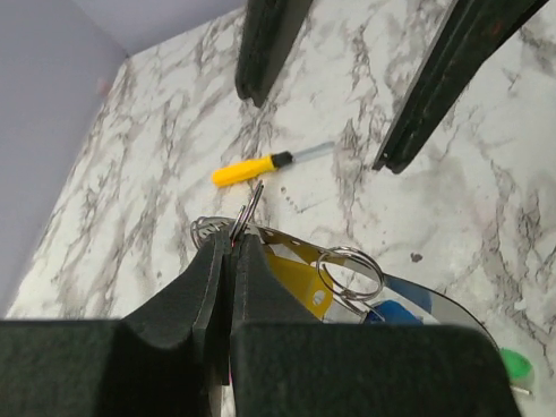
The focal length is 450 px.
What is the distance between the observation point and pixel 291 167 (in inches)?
18.22

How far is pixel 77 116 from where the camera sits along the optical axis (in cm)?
75.8

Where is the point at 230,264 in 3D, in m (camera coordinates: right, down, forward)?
(-0.012, 0.014, 0.116)

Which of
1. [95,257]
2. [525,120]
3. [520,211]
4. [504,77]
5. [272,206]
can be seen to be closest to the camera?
[520,211]

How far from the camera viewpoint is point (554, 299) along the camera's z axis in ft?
0.948

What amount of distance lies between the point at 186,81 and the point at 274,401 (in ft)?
2.259

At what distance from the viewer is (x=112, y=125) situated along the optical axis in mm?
725

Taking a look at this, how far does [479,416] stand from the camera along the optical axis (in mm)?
31

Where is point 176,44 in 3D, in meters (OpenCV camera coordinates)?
(-0.178, -0.286, 0.754)

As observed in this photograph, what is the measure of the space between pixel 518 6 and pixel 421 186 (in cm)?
30.0

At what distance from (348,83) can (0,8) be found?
0.563 metres

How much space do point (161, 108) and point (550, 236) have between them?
54.0 cm

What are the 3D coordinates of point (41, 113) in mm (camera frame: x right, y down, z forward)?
(-388, -154, 697)

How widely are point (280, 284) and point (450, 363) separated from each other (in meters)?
0.068

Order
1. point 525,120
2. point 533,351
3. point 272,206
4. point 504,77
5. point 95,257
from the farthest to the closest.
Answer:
point 95,257
point 272,206
point 504,77
point 525,120
point 533,351

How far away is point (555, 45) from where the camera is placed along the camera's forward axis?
37.7 centimetres

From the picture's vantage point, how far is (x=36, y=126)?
2.255 feet

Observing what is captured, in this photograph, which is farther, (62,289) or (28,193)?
(28,193)

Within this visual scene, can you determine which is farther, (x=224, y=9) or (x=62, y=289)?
(x=224, y=9)

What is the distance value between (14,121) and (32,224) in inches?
6.38

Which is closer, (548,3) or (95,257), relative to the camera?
(548,3)

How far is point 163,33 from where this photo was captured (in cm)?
81.1

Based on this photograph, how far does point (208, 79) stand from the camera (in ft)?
2.086
